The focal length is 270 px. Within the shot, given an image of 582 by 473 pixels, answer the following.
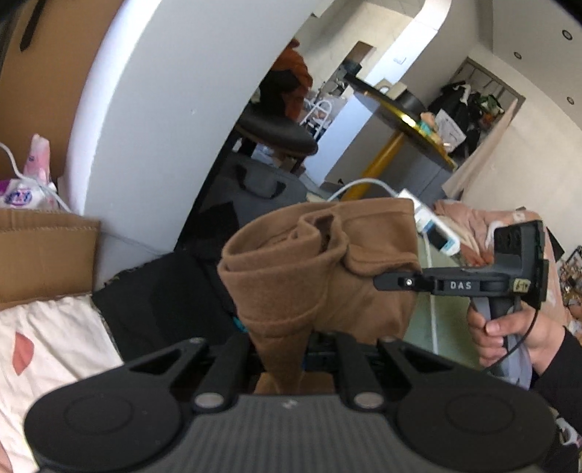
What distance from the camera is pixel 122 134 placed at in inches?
12.47

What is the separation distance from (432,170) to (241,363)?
2.508m

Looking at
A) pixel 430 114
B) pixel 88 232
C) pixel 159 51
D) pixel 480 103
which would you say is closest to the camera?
pixel 159 51

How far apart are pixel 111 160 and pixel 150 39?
7.36 inches

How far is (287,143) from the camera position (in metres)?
0.727

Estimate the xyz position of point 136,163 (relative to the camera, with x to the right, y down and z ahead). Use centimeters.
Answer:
(-24.2, -11.8, 36.7)

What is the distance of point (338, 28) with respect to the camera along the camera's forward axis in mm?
2735

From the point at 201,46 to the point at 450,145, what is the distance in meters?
1.242

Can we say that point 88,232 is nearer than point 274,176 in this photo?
Yes

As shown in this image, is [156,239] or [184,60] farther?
[156,239]

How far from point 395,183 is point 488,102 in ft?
4.194

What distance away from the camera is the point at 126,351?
339mm

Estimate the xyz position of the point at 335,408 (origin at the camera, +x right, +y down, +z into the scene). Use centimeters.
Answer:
(1.1, 4.0, 5.4)

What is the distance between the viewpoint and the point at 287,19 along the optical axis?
34.0 centimetres

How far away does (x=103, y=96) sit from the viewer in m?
0.293

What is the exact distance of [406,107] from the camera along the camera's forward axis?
846 mm

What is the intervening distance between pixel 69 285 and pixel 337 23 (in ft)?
12.740

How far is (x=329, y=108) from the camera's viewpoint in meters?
2.024

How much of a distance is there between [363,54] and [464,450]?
3.431 meters

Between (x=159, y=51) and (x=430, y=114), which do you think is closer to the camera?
(x=159, y=51)

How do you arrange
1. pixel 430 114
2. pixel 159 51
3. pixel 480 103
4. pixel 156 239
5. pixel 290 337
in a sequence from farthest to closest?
pixel 480 103 > pixel 430 114 > pixel 156 239 > pixel 159 51 > pixel 290 337

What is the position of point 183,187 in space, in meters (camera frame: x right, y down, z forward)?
(-0.199, -0.092, 0.471)

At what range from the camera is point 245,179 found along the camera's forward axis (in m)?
0.773
